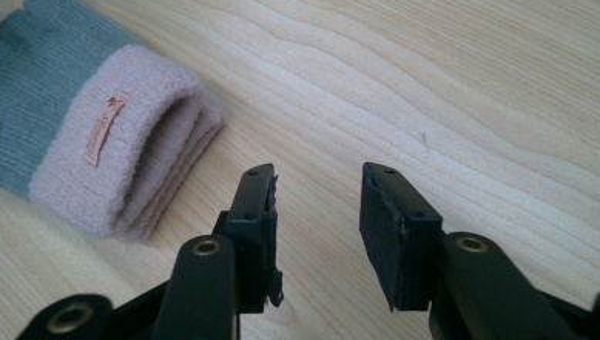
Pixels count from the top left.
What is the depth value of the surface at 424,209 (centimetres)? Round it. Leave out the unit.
8
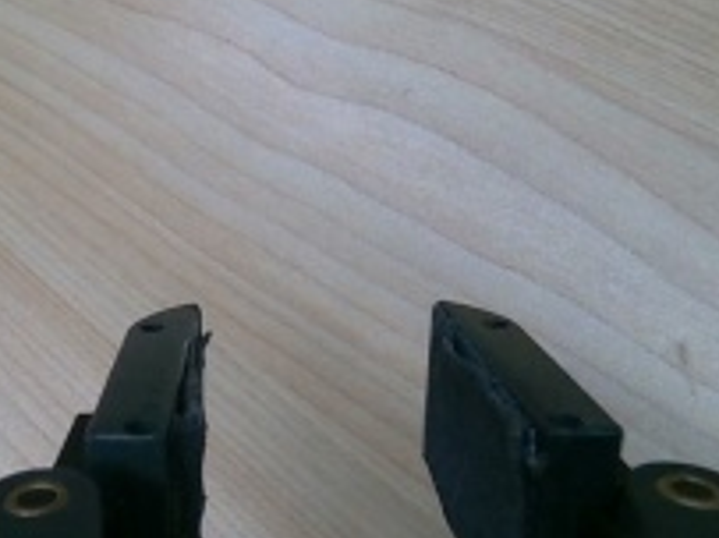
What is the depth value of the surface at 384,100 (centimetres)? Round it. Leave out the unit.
17
